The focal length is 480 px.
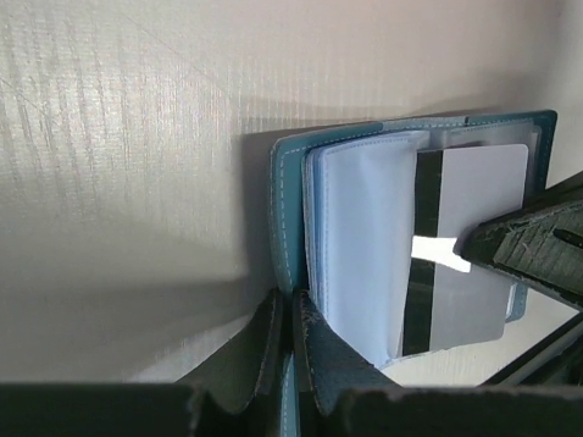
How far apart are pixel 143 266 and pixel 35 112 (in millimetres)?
42

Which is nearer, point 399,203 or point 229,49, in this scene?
point 229,49

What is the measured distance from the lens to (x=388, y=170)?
15.4cm

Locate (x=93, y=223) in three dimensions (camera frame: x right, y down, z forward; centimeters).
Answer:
(-4.5, 0.1, 10.9)

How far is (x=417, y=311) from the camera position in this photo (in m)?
0.180

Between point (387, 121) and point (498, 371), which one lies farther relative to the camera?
point (498, 371)

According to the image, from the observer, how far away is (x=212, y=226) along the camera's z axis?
0.130 metres

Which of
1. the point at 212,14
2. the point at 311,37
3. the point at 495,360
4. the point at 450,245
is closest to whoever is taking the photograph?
the point at 212,14

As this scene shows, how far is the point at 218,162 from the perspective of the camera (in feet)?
0.418

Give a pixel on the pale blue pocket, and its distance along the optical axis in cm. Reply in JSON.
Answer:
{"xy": [357, 249], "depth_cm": 15.3}

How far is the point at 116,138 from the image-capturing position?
0.108 metres

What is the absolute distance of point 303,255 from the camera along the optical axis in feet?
0.468

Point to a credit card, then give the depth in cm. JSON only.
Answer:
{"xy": [479, 188], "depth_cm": 17.9}

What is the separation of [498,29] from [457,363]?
16.5 cm

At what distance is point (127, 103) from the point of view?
10.9cm

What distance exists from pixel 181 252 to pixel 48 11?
61 mm

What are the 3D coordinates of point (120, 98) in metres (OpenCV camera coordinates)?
(-0.038, -0.026, 0.107)

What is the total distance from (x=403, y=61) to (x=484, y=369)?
198 millimetres

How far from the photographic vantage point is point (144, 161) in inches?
4.48
